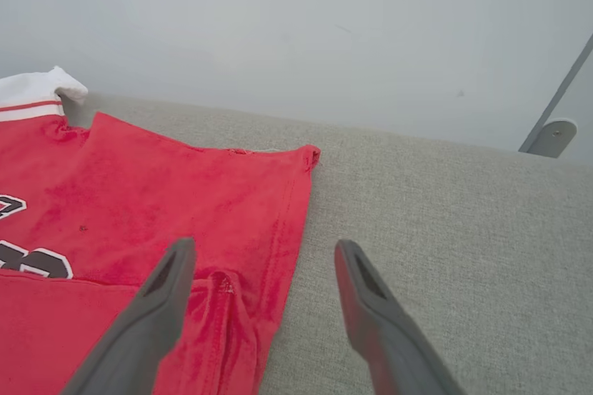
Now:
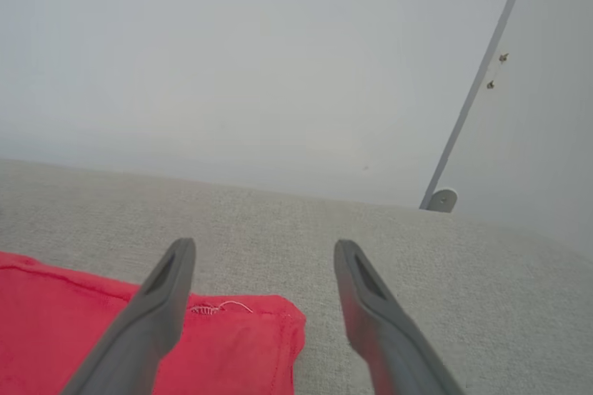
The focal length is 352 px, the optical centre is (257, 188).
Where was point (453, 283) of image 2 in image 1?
[549, 260]
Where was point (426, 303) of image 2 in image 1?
[507, 285]
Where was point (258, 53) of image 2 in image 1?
out of view
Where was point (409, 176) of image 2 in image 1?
[513, 103]
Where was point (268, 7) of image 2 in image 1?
out of view
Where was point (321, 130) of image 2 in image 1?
[403, 45]
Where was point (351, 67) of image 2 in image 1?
out of view
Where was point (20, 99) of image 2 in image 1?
[74, 19]
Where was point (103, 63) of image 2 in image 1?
out of view
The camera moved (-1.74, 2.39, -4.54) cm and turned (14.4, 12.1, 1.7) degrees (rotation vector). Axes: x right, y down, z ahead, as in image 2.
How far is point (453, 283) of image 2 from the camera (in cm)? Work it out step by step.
In image 1: (549, 260)
Lens distortion: too large to triangulate
Depth by eye: about 28.9 cm
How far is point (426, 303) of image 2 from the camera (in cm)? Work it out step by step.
In image 1: (507, 285)
Lens distortion: small
With the camera's turn undone = (507, 285) rotated by (-14.4, -12.1, -1.7) degrees = (430, 364)
Disparity in y = 364 - 303 = 61 px
Pixels from centre = 364 - 188 = 176 px
Depth = (focal length * move down - pixels from centre * move ahead) / disparity = (352 * 2.39 - 176 * (-4.54)) / 61 = (841.28 - (-799.04)) / 61 = 1640.32 / 61 = 26.9 cm
